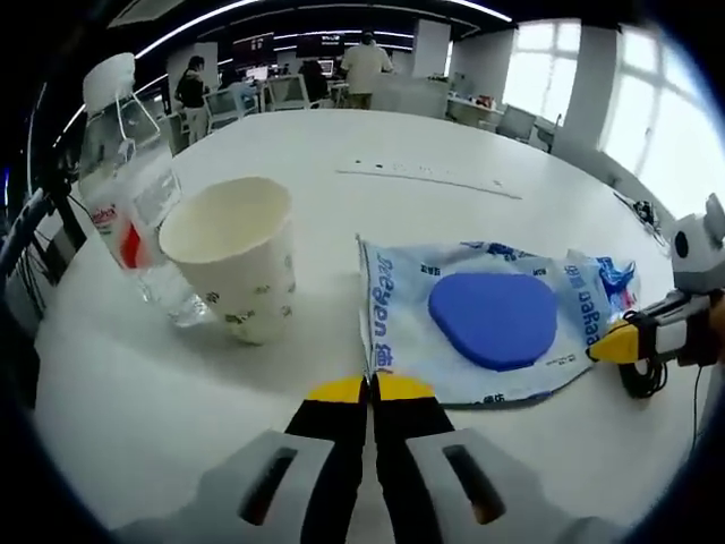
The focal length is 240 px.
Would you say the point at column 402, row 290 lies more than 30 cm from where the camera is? No.
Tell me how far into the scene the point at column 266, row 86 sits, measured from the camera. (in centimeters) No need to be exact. The point at column 266, row 86 sits about 178 cm away.
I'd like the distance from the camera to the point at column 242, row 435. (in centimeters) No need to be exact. I'd say 9 cm.
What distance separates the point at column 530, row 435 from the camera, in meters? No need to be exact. Close to 0.10 m.
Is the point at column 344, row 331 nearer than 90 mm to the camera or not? No.
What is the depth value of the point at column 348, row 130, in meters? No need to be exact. The camera is 0.48 m from the point at column 348, row 130.
